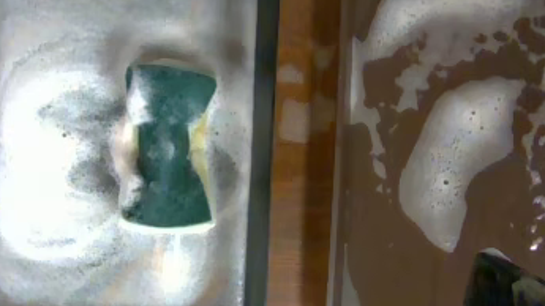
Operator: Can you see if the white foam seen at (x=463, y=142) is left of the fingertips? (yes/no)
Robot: No
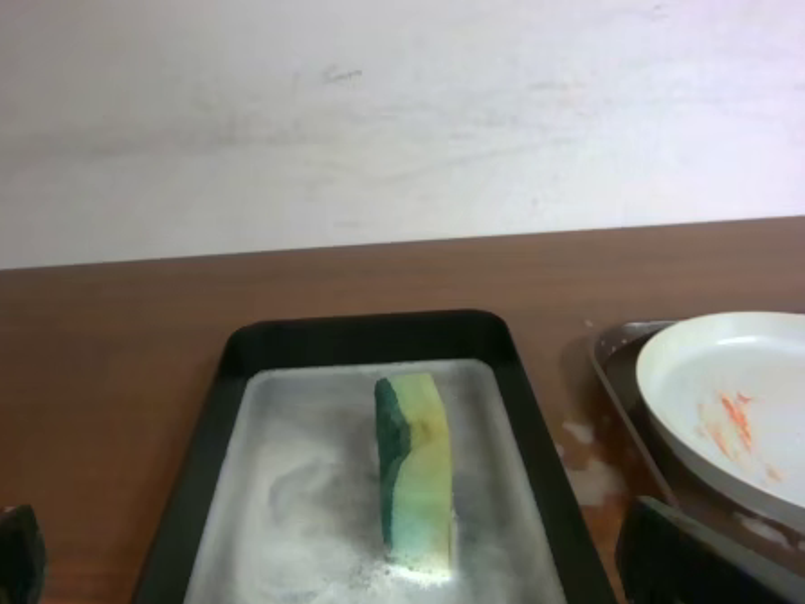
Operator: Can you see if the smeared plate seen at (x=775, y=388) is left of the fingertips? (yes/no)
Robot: No
